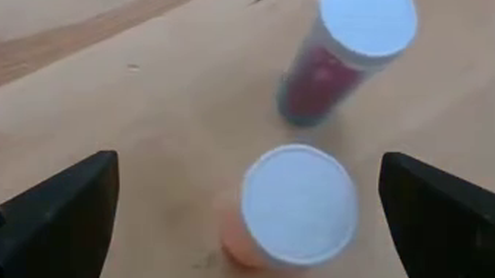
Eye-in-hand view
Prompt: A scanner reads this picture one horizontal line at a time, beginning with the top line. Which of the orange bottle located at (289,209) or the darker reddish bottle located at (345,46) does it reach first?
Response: the darker reddish bottle

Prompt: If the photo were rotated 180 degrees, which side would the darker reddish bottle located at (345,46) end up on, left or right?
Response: left

